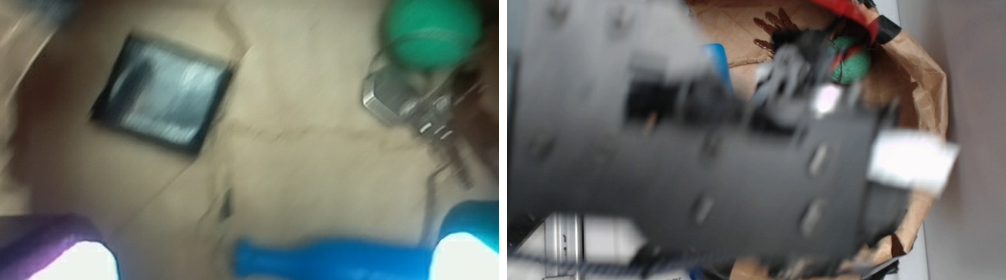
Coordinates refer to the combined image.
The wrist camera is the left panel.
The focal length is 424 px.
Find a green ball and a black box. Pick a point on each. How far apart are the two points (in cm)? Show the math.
Green ball: at (432, 23), depth: about 17.6 cm
Black box: at (163, 93), depth: about 17.4 cm
Gap in the image plane: about 11.6 cm
Depth gap = 17.6 - 17.4 = 0.2 cm
Total distance = sqrt(gap in the image plane^2 + depth gap^2) = sqrt(11.6^2 + 0.2^2) = 11.6 cm
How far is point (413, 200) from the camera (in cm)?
20.8
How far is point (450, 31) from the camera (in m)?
0.17
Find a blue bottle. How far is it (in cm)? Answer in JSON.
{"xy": [340, 273], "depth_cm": 17.8}
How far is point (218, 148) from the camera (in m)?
0.20
